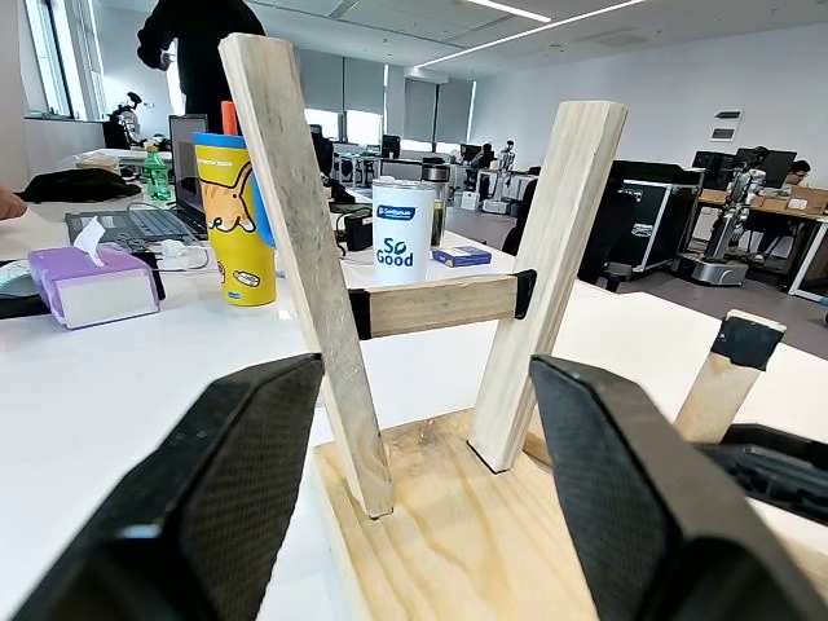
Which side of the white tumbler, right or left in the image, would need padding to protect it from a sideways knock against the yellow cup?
left

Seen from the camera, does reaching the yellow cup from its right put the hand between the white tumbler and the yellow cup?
yes

